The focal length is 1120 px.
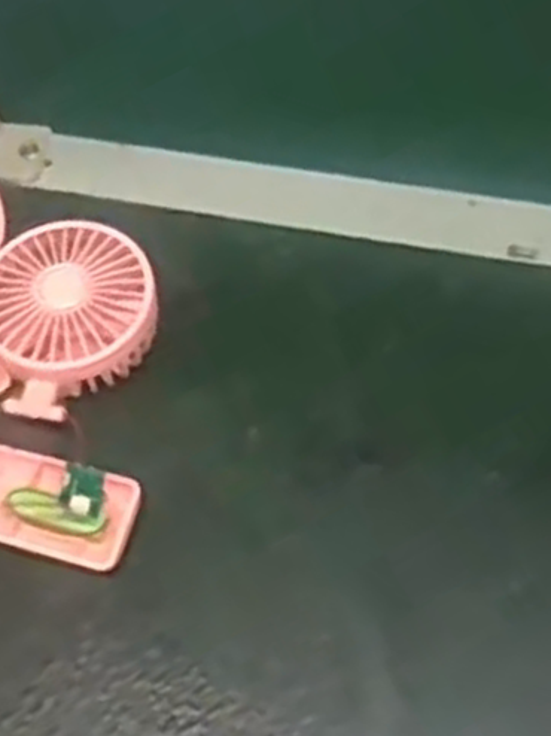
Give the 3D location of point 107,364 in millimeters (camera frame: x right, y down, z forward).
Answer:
(-81, -2, 538)

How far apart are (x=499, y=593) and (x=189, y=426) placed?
0.16 m

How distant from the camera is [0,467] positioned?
1.759 ft

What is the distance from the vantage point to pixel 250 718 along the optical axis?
0.48m

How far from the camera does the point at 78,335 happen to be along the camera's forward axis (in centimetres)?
53.8

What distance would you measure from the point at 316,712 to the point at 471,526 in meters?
0.11

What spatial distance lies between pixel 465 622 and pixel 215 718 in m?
0.12

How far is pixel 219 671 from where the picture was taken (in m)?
0.49

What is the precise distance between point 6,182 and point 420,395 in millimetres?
267

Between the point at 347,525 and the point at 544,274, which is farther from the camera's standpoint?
the point at 544,274

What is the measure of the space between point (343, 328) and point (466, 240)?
0.303ft

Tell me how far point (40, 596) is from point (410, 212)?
0.29 meters

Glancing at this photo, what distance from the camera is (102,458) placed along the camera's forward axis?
53.9 cm

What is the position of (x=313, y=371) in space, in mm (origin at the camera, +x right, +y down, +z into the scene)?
(18, 2, 566)

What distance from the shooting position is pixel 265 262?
595 mm

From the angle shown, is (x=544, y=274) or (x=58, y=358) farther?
(x=544, y=274)

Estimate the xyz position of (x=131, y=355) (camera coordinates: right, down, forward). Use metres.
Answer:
(-0.071, -0.006, 0.548)

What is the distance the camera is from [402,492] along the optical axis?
1.719 ft

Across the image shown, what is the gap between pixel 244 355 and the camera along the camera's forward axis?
22.44 inches

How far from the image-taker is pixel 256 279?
59.0 centimetres

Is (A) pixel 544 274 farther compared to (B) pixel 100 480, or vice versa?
(A) pixel 544 274
